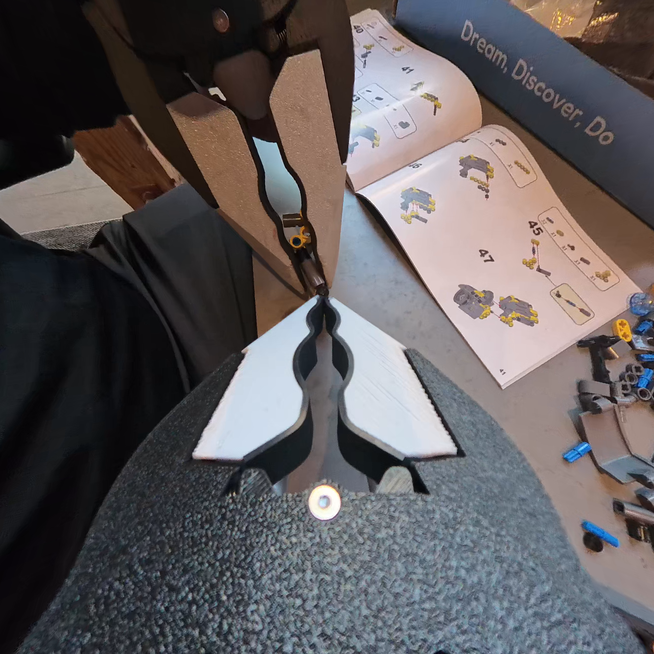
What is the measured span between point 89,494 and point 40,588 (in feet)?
0.179

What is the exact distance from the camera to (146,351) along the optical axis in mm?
255

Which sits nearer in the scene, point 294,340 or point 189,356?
point 294,340

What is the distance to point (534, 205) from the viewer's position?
0.685ft

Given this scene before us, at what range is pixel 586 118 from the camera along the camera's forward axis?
197 millimetres

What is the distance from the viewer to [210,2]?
95mm

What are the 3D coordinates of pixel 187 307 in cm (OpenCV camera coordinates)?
(-15.0, -2.1, 29.4)

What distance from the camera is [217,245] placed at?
313 mm

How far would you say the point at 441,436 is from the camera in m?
0.068

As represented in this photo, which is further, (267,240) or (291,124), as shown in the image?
(267,240)

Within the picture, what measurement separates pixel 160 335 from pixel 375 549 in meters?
0.294

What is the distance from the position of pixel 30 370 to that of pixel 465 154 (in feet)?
1.117

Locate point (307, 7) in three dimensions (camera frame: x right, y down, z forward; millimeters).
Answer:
(-7, -117, 100)

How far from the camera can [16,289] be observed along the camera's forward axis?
190mm

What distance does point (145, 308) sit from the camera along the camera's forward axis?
0.928 feet

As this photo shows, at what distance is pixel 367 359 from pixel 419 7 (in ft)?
1.105

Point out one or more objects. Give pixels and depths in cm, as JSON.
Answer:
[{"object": "open instruction booklet", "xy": [495, 247], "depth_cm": 20.4}]

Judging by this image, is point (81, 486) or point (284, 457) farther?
point (81, 486)
